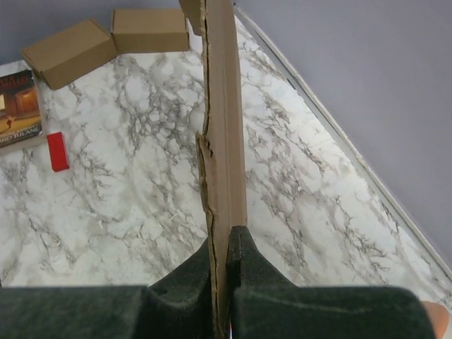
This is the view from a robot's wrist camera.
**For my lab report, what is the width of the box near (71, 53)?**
11.0 centimeters.

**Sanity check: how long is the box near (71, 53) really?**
18.4 centimeters.

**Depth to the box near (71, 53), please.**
69.6 centimeters.

